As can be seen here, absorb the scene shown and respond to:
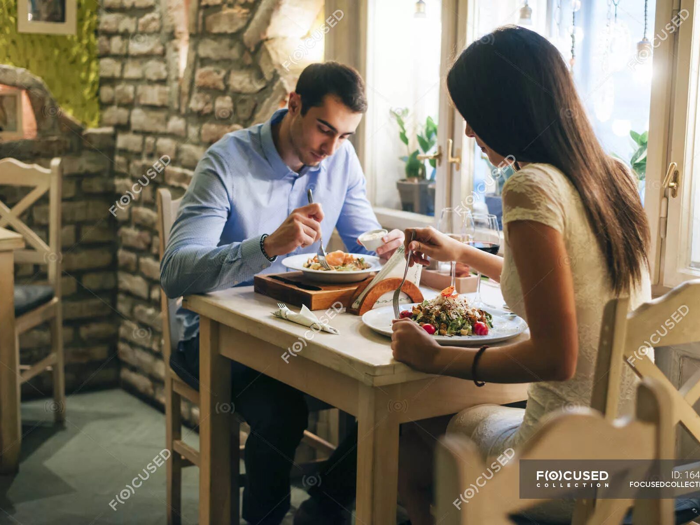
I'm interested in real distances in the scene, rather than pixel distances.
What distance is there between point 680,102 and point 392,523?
119 cm

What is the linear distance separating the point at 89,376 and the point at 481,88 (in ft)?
9.69

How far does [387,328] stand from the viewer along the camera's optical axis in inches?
62.5

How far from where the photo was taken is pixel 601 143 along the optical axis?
59.6 inches

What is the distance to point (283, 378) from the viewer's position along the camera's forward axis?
1.74m

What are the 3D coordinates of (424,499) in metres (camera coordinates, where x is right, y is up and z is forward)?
(0.16, -0.50, 1.65)

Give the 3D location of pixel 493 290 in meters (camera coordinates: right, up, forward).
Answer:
(0.37, -0.07, 2.06)

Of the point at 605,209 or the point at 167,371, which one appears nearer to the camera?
the point at 605,209

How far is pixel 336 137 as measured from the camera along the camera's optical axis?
2194 mm

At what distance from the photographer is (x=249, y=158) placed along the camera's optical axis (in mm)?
2229

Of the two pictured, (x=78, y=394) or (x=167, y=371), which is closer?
(x=167, y=371)

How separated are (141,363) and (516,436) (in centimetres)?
259

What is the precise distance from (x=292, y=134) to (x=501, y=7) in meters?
0.79

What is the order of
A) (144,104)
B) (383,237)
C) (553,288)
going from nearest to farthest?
(553,288) < (383,237) < (144,104)

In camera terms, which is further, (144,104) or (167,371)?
(144,104)

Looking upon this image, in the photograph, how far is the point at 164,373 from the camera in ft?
11.6

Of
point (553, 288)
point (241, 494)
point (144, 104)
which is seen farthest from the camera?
point (144, 104)

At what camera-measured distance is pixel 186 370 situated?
2.27 meters

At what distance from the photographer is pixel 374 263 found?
2.10 meters

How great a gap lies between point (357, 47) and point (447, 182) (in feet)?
2.19

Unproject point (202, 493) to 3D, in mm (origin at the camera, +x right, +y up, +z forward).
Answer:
(-395, -617, 2120)

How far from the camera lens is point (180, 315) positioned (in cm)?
226

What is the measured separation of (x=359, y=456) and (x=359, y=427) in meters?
0.06
